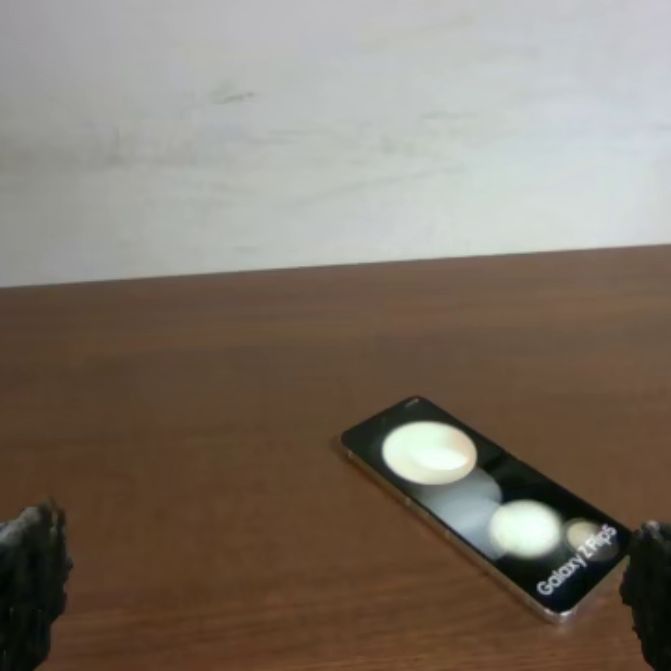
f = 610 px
Looking down the gripper's axis, how far ahead of the tips is the phone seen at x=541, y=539? -> I'd say 16 centimeters.
Measure the sideways offset of the phone from the jaws. -> About 9 centimeters to the right, I think.
